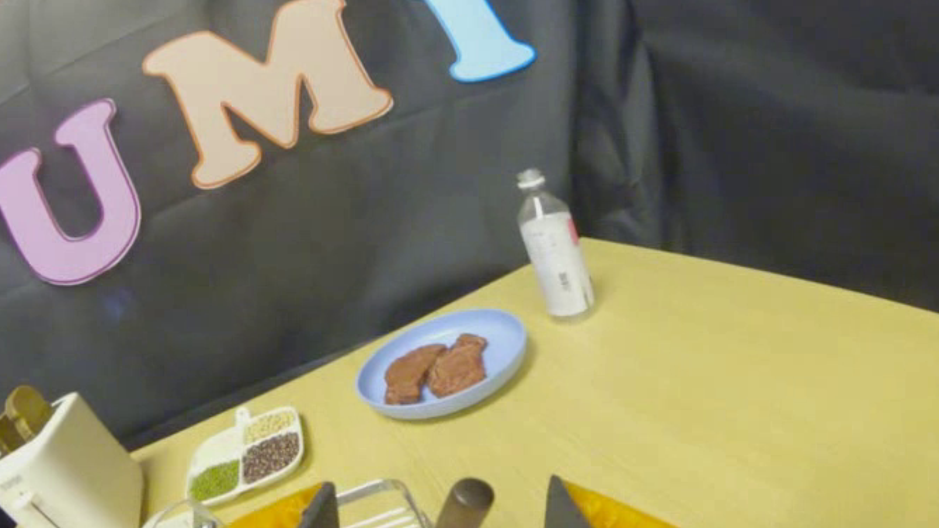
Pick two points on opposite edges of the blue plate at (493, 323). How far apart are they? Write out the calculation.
True size ≈ 20.9 cm
Edge pixels: (358, 393), (527, 337)
Size in pixels = sqrt((527 - 358)^2 + (393 - 337)^2) = 178 px
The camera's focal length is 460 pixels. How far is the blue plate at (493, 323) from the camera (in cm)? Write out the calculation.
Depth = focal length * true size / size in pixels = 460 * 20.9 / 178 = 54.0 cm
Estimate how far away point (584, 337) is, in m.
0.51
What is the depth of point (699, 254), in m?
1.01
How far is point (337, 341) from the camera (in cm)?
82.3
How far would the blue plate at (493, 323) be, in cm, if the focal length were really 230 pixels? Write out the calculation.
Depth = focal length * true size / size in pixels = 230 * 20.9 / 178 = 27.0 cm
